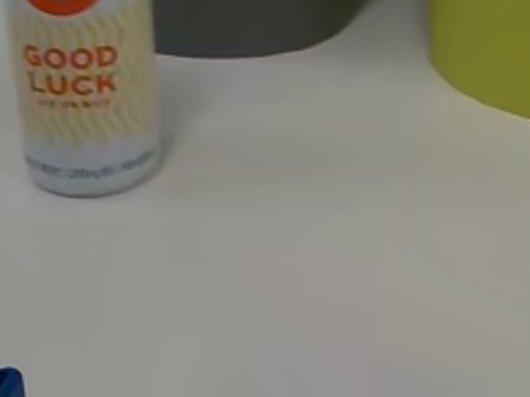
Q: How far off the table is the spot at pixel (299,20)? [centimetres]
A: approximately 1.8 centimetres
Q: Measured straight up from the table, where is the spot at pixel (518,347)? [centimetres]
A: approximately 0.0 centimetres
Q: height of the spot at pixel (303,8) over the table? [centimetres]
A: approximately 2.4 centimetres
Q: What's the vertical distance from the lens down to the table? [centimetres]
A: approximately 18.2 centimetres
